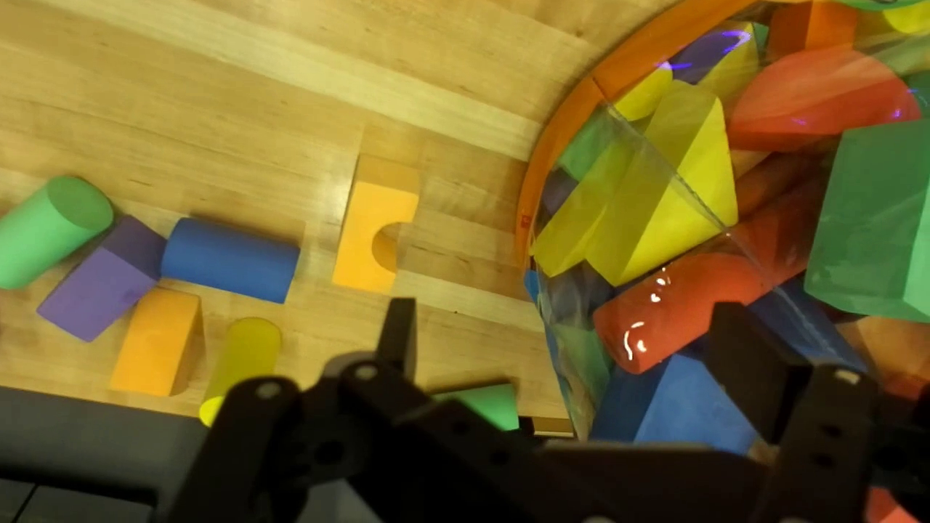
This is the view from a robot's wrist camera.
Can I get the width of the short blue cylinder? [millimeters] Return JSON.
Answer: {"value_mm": 39}
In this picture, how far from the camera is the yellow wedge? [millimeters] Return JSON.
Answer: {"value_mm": 241}
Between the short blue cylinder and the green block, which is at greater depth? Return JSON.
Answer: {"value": "short blue cylinder"}
